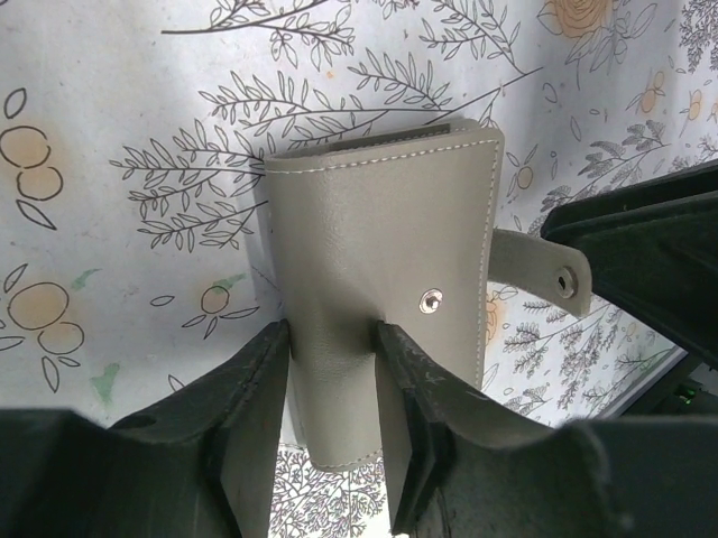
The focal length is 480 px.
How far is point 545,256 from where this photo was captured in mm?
151

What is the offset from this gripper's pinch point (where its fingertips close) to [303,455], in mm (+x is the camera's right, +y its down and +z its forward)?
(-12, 47, 23)

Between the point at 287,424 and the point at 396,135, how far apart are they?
0.103 m

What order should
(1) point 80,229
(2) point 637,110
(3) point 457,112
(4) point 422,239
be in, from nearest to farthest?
(1) point 80,229 → (4) point 422,239 → (3) point 457,112 → (2) point 637,110

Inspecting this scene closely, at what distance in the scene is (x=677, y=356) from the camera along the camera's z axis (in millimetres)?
336

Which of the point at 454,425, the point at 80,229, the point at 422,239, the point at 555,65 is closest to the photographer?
the point at 454,425

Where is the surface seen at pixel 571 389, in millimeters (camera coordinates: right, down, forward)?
(117, 66, 268)

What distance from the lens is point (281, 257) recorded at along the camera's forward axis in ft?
0.449

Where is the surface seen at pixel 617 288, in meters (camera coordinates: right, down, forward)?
(0.082, 0.006, 0.156)

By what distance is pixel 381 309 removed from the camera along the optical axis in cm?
14.9

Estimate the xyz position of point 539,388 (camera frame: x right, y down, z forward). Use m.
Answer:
(0.092, 0.061, 0.248)

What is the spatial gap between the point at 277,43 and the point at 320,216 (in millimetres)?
47

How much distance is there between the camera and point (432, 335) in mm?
163

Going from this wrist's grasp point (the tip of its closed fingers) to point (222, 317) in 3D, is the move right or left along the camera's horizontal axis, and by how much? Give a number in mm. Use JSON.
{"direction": "left", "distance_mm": 32}

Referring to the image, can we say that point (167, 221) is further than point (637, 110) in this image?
No

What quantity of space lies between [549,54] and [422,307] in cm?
11.2

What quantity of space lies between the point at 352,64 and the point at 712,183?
0.127 meters

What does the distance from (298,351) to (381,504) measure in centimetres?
9.8

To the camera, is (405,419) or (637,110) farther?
(637,110)

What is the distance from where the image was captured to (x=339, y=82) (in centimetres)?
14.0

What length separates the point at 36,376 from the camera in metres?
0.115

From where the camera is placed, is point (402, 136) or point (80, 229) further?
point (402, 136)

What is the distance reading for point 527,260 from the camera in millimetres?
159

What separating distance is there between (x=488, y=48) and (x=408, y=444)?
144mm

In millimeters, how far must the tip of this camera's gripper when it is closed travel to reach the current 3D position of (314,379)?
15

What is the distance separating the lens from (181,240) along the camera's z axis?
12.7 centimetres

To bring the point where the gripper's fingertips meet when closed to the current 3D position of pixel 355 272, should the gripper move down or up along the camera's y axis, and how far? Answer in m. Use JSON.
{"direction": "up", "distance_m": 0.019}
